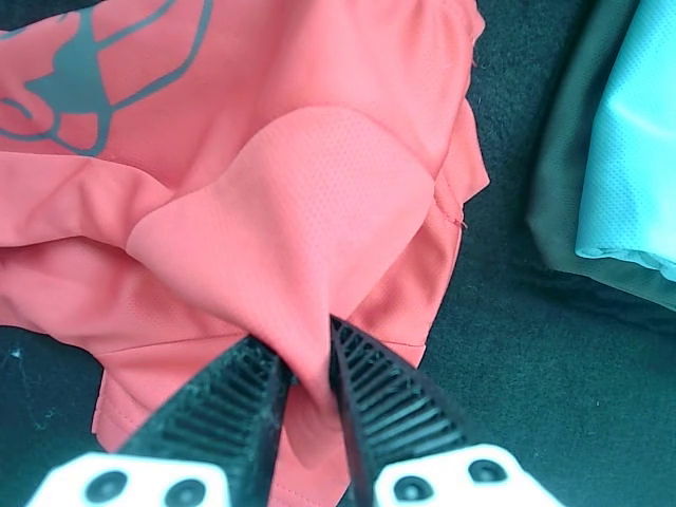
Query: am i right that the spot at (635, 169) is further from camera than the spot at (308, 378)
Answer in JSON.
Result: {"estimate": true}
Query: Which lies at a shorter distance from the camera: the spot at (457, 264) or the teal shirt located at (634, 137)? Answer in JSON.
Result: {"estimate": "teal shirt located at (634, 137)"}
Query: Judge whether the spot at (517, 243) lies more than 9 cm away from the camera. Answer in JSON.
Result: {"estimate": true}
Query: Give me the depth of the spot at (36, 377). (in cm) Answer in JSON.
Result: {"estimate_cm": 21.5}
